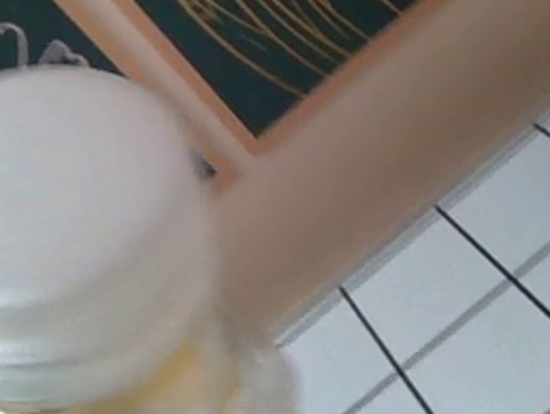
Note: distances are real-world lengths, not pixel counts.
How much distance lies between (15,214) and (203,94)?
1.889ft

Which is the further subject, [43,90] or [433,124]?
[433,124]

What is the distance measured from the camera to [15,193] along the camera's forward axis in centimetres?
9.6

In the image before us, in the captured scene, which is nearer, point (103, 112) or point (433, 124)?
point (103, 112)

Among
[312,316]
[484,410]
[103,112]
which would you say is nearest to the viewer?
[103,112]

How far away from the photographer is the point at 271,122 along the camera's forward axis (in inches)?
27.20

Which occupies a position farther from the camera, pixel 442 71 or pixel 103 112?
pixel 442 71

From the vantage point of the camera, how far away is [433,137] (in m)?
0.741

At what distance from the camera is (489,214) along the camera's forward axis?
647mm

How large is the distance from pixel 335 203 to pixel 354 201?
0.018m

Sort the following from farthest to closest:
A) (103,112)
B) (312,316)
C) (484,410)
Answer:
(312,316)
(484,410)
(103,112)

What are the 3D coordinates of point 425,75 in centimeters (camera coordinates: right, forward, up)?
(12.5, 71.2, 11.1)

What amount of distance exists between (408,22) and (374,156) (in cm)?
11.8

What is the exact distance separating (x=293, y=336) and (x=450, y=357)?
0.148 meters

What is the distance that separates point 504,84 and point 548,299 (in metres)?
0.238

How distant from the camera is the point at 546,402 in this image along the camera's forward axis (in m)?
0.523

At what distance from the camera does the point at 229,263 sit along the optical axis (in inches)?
28.94

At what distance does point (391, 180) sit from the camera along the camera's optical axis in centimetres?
74.5

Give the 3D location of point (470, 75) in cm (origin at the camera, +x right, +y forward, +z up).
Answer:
(16.5, 72.4, 11.2)

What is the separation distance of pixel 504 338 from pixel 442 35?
10.36 inches

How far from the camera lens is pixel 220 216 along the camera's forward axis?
2.342ft

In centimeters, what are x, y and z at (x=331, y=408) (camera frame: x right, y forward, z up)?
(4.0, 61.8, -14.4)

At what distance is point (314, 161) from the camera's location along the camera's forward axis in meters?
0.716
